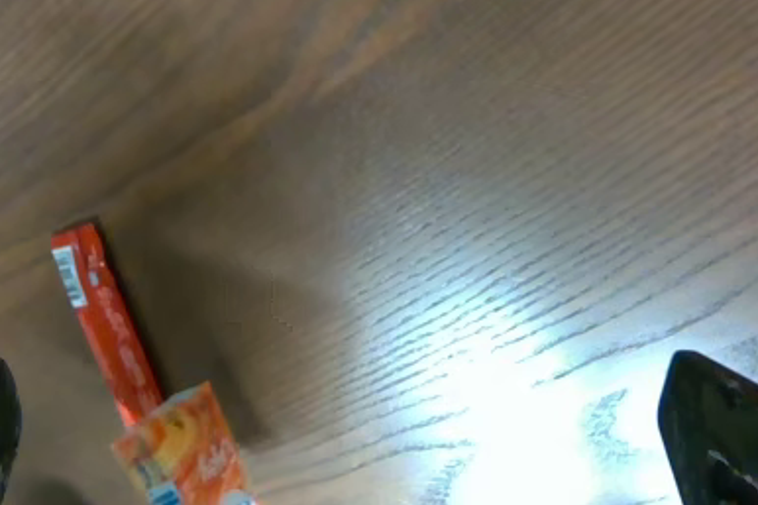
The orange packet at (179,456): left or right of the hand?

I'd say left.

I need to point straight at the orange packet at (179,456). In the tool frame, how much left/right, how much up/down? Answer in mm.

Go 67 millimetres left and 157 millimetres down.

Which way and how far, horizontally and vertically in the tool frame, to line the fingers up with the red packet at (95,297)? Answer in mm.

It's 125 millimetres left and 126 millimetres down in the gripper's frame.

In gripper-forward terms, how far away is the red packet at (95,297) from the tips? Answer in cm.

20.8 centimetres or so.

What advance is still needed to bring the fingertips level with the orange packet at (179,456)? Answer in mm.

133 millimetres forward.

